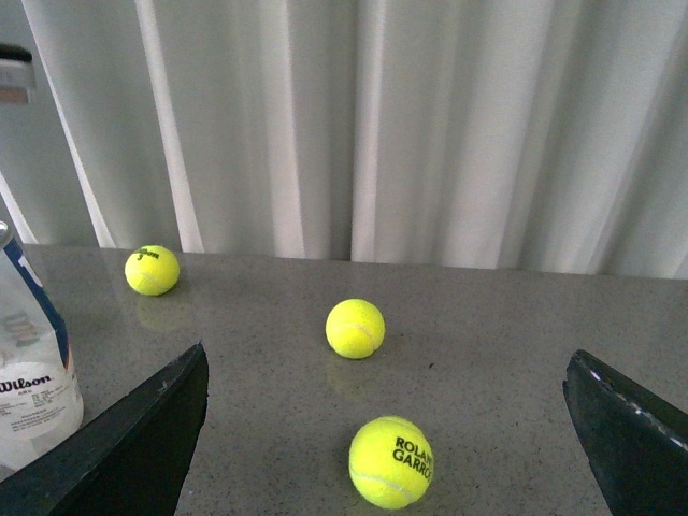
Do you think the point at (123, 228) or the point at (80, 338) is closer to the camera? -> The point at (80, 338).
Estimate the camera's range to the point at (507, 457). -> 39 centimeters.
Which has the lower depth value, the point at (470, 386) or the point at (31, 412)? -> The point at (31, 412).
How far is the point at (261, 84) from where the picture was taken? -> 58 centimeters.
